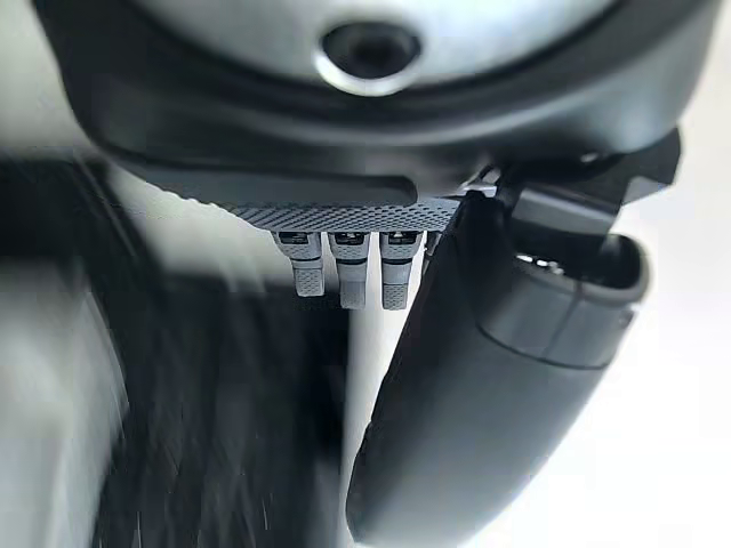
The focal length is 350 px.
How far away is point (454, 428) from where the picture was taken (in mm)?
79

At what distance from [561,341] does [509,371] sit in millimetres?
11

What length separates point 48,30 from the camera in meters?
0.043

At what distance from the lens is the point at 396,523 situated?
0.094m

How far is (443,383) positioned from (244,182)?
2.23 inches

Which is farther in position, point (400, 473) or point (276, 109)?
point (400, 473)

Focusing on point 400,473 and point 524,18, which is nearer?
point 524,18

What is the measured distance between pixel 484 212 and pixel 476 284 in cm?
1.3

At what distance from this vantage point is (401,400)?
0.086 m

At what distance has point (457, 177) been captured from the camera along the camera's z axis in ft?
0.201

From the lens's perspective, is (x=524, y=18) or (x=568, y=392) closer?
(x=524, y=18)

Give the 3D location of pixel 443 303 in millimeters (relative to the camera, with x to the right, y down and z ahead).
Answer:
(13, 3, 73)

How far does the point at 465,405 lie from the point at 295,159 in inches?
2.35

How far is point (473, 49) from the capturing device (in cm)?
4.6

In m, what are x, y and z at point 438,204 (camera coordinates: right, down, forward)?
(0.015, -0.021, 0.089)

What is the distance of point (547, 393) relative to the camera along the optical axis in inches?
2.72

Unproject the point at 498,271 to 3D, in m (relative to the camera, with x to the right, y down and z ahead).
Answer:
(0.021, -0.003, 0.060)

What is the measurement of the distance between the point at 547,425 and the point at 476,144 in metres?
0.059

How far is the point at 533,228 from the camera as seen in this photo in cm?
6.0

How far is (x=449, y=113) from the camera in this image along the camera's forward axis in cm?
5.1
